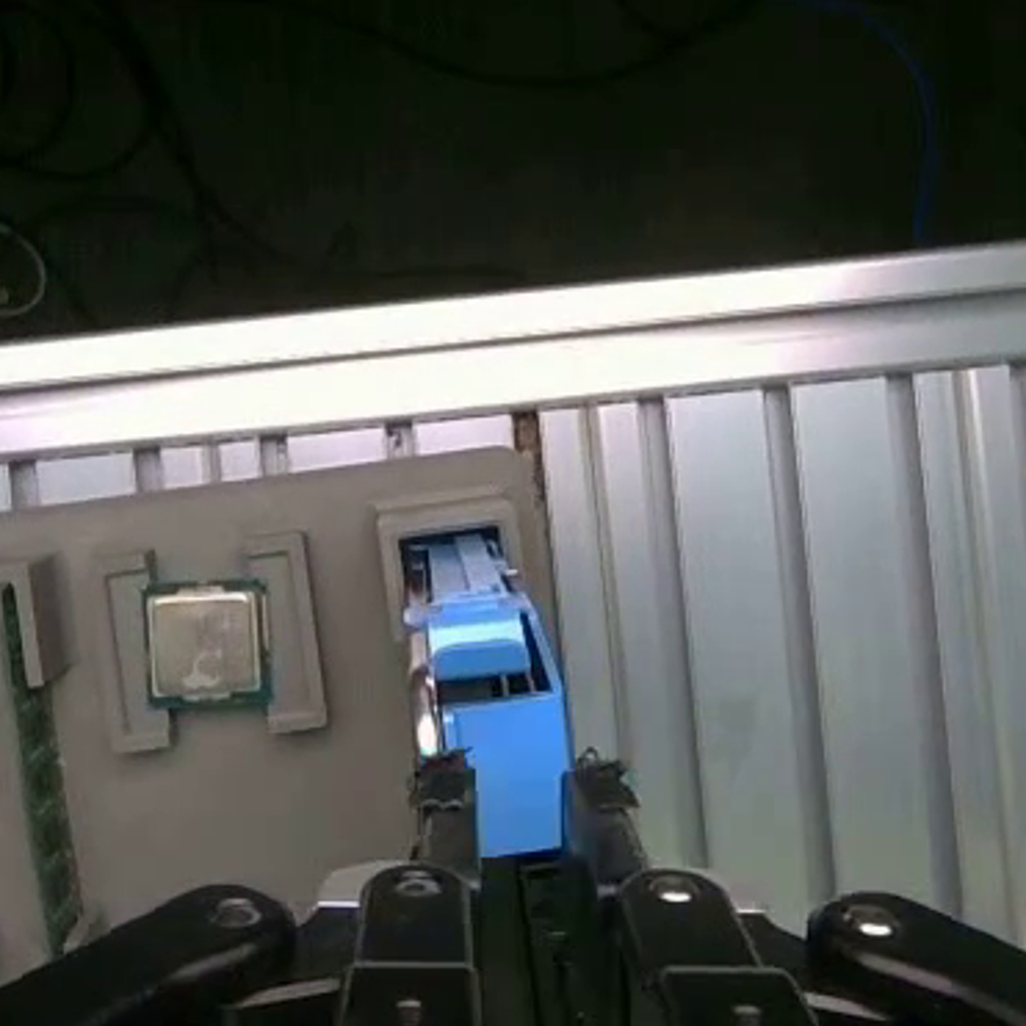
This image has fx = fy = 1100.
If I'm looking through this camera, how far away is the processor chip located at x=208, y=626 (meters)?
It's roughly 0.321 m from the lens.

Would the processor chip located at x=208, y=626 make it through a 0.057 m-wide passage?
yes

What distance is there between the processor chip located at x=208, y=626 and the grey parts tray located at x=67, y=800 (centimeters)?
I'd say 7.3 cm.

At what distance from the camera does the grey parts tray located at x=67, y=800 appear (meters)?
0.333 m from the camera.

